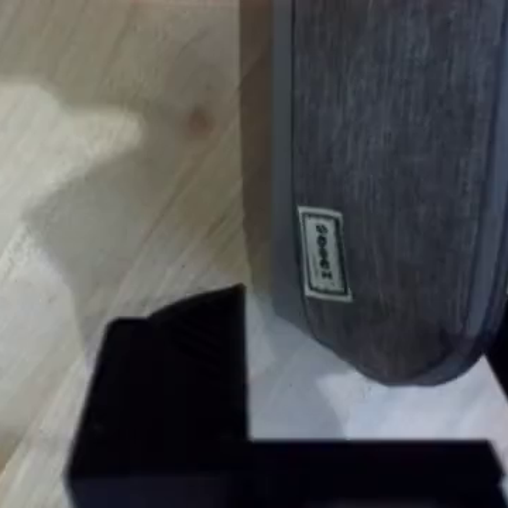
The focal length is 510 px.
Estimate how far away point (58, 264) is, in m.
0.212
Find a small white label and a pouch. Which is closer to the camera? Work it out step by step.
Small white label: at (323, 254), depth ≈ 19.2 cm
Pouch: at (398, 185), depth ≈ 17.1 cm
Depths: 17.1 < 19.2
Answer: pouch
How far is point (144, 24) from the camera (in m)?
0.199
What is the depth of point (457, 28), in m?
0.166
